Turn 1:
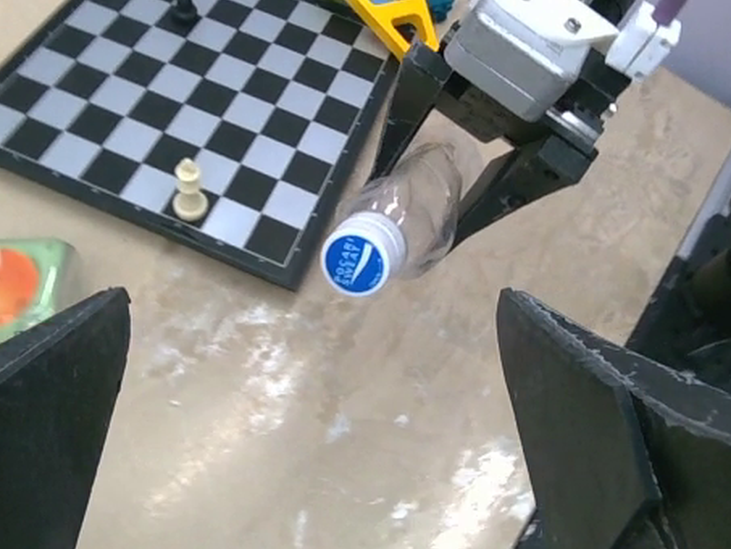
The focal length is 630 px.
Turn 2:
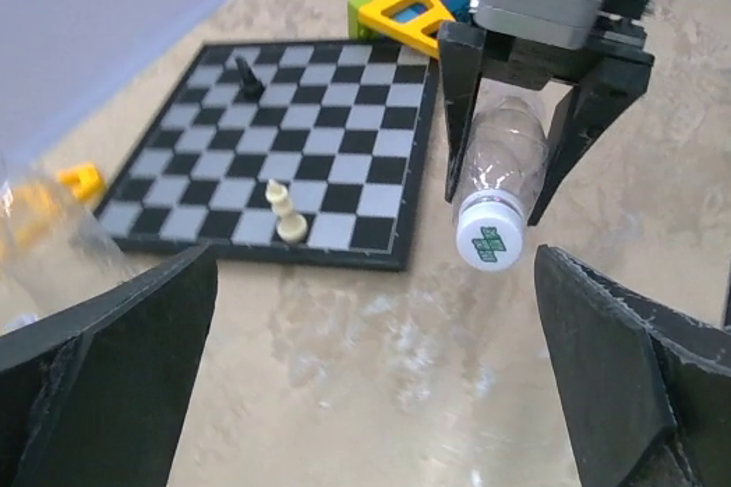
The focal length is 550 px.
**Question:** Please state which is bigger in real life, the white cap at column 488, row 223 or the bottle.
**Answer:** the bottle

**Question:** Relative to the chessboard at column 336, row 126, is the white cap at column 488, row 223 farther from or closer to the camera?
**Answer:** closer

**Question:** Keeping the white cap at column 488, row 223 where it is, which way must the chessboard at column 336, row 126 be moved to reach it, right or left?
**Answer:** right

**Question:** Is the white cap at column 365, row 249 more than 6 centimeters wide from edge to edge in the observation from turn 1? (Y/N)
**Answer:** N

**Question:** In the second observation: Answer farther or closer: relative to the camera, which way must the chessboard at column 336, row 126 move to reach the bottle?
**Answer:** closer

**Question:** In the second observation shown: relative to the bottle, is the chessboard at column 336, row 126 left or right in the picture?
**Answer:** left

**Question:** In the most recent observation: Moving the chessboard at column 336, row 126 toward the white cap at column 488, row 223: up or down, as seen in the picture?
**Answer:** down

